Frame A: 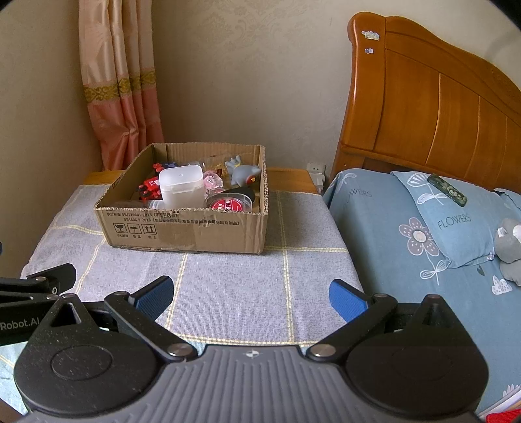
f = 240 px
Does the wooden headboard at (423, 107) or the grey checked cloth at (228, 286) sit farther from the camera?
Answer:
The wooden headboard
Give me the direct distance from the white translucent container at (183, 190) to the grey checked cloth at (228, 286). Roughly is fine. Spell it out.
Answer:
Six inches
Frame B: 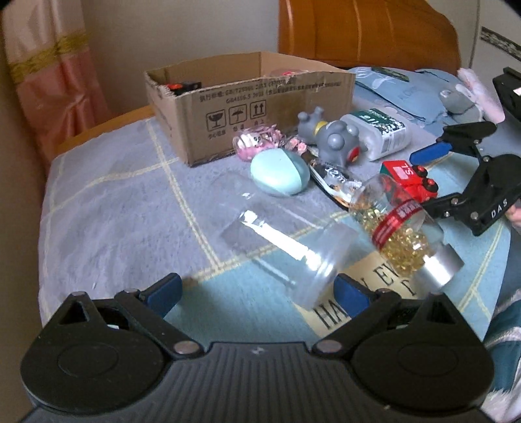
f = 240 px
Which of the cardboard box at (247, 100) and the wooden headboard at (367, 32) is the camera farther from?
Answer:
The wooden headboard
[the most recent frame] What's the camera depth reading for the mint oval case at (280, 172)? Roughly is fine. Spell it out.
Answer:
Eight inches
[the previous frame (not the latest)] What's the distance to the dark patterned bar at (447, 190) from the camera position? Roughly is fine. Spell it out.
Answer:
Twenty-four inches
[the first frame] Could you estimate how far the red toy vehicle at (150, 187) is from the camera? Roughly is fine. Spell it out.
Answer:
Sixteen inches
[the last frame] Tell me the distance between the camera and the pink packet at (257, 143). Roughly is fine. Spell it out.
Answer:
Nine inches
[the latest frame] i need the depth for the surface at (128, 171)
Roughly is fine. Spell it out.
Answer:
Nine inches
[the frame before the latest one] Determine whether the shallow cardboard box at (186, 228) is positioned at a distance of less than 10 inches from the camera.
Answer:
No
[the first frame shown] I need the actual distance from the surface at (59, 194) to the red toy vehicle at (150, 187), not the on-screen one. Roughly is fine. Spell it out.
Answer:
Nineteen inches
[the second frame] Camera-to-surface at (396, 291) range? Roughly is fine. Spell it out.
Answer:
Six inches
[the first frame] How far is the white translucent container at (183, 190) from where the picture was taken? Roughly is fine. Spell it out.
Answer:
Thirteen inches
